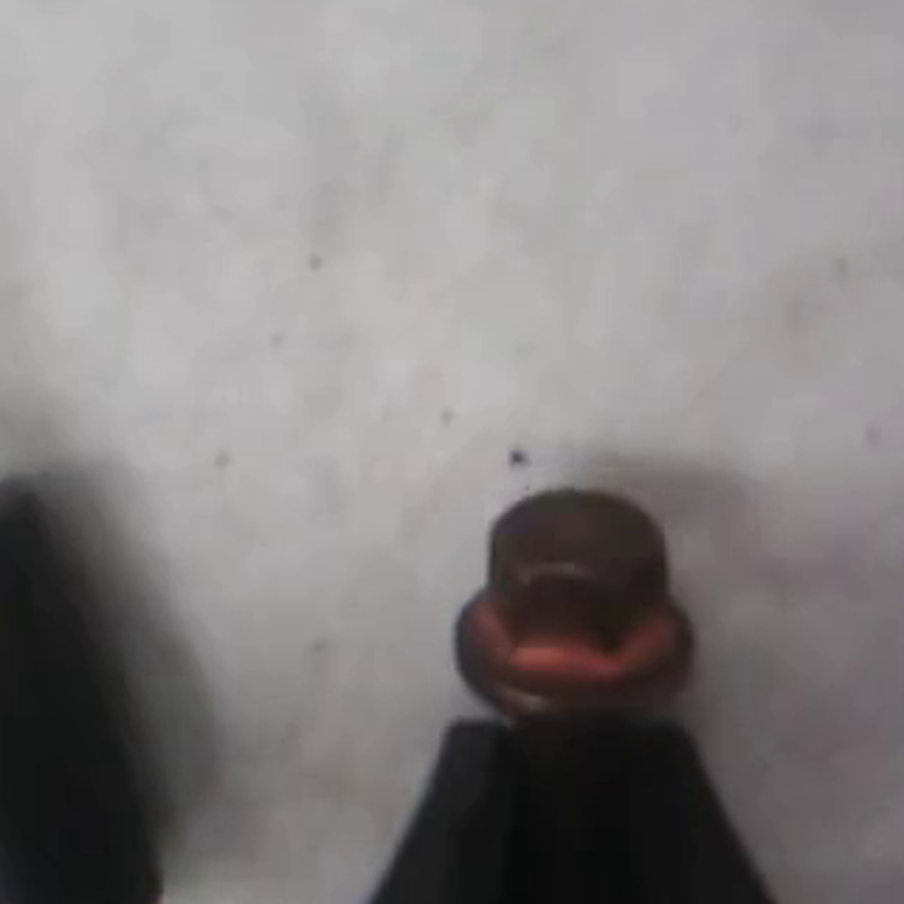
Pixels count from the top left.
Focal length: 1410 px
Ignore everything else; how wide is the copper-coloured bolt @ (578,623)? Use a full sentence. The estimated width of the copper-coloured bolt @ (578,623) is 1.5 cm.
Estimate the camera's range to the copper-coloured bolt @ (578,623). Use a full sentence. The range from the camera to the copper-coloured bolt @ (578,623) is 10.1 cm.
